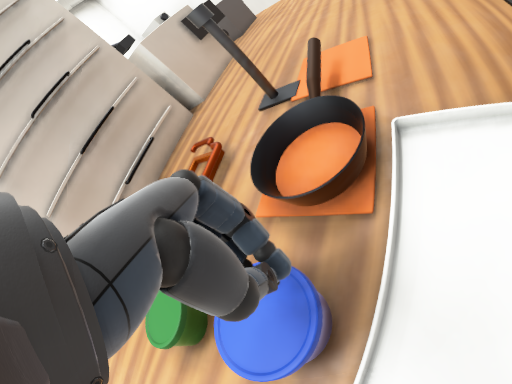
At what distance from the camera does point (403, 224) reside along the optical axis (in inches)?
7.11

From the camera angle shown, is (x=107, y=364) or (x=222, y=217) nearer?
(x=107, y=364)

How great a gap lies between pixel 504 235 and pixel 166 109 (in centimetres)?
78.5

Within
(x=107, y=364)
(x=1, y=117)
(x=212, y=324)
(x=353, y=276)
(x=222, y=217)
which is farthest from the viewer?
(x=1, y=117)

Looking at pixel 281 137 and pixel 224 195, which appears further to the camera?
pixel 281 137

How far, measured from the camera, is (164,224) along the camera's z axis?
0.071 meters

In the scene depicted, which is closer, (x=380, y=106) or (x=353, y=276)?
(x=353, y=276)

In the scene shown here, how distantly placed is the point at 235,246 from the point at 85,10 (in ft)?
14.783

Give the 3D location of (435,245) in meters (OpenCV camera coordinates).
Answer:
(0.144, 0.043, 0.152)

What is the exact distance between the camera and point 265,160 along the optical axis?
31.8 centimetres

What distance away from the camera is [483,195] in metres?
0.138

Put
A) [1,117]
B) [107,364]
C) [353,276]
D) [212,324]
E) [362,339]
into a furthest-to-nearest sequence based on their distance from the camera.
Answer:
[1,117], [212,324], [353,276], [362,339], [107,364]

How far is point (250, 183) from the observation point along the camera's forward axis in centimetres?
35.7

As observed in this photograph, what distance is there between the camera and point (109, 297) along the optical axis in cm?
4.3

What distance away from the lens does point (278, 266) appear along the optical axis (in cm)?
13.4

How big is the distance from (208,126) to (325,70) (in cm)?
33.4

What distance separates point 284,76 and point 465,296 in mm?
498

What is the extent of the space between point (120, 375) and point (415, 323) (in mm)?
493

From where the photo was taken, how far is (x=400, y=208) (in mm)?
189

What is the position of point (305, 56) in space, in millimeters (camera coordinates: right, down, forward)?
(111, -304, 473)

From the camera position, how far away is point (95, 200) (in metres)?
0.505

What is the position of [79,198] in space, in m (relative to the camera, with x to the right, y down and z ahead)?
(-0.428, 0.016, 0.473)

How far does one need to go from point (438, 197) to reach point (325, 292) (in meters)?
0.134
